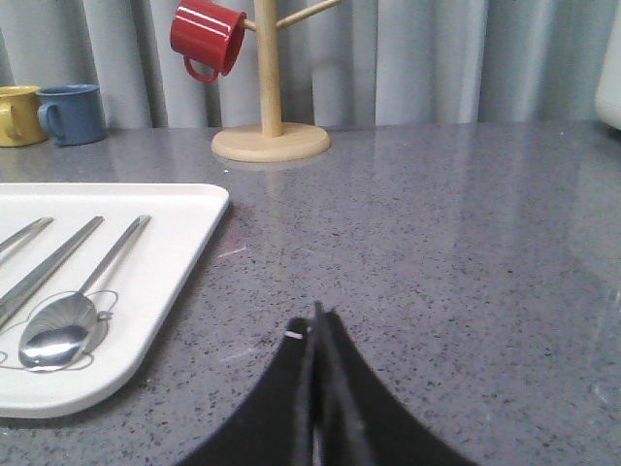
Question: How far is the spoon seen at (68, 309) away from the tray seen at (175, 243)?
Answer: 4.1 inches.

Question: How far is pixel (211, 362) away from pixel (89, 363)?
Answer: 2.4 inches.

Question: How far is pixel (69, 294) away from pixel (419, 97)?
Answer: 20.5 inches.

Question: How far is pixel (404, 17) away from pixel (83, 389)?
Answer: 22.4 inches.

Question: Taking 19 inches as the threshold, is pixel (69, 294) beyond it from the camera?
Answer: No.

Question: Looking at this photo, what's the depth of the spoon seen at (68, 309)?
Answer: 10.4 inches.

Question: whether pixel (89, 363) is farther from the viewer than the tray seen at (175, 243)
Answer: No.

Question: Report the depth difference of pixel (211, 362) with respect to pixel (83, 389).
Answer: 1.3 inches.

